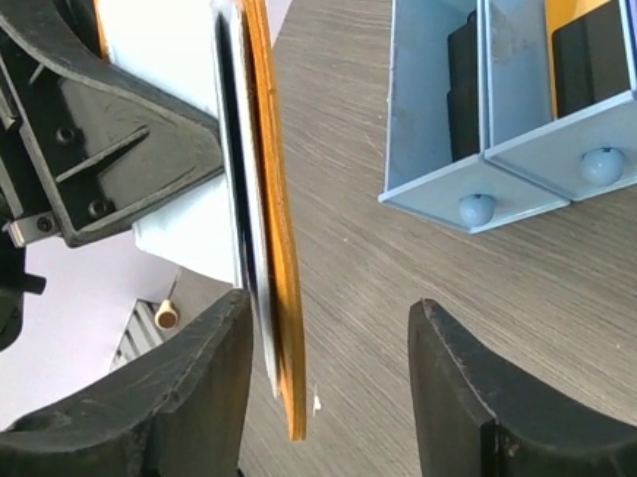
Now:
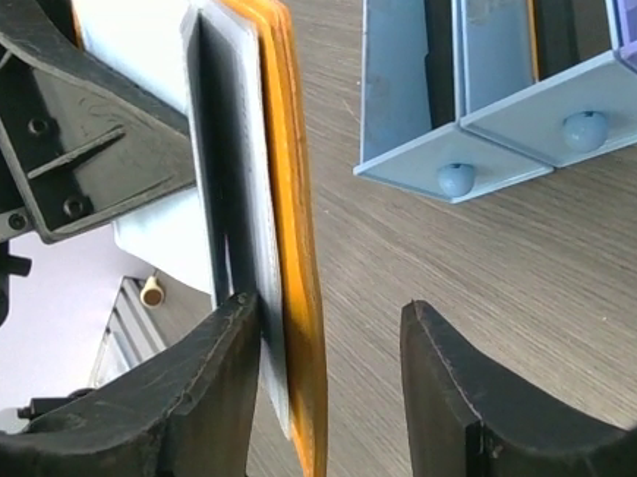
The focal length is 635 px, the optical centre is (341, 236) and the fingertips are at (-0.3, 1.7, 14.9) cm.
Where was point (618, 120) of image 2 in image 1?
[634, 157]
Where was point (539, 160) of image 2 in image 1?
[557, 193]
